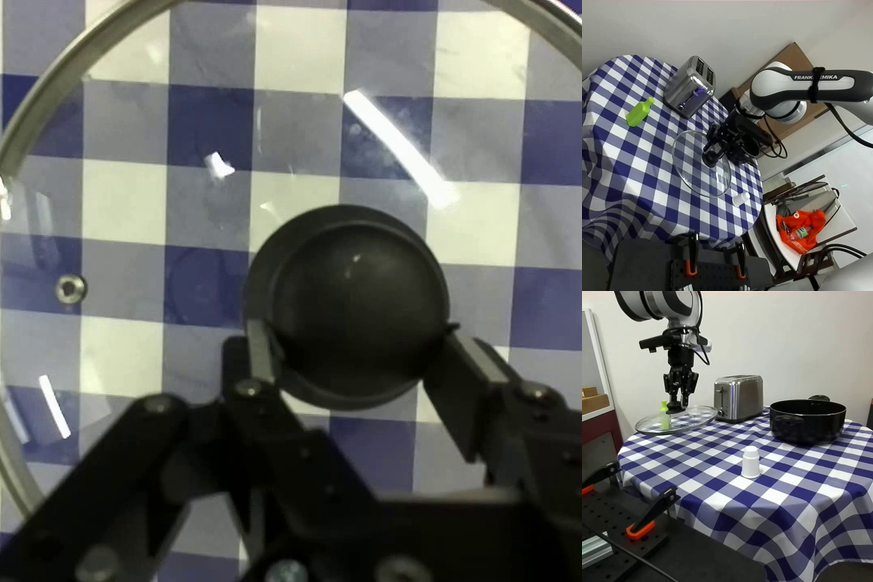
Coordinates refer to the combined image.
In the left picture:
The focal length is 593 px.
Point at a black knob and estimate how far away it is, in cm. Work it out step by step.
Position in the image: (357, 282)
Opposite edges: (297, 215), (398, 396)
Size in the image = √((398 − 297)² + (396 − 215)²) = 207 px
Physical size ≈ 5.8 cm
Depth = focal length × physical size / size in the image = 593 × 5.8 / 207 = 16.6 cm
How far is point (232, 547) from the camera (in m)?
0.314
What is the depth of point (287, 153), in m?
0.302
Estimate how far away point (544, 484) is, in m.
0.092
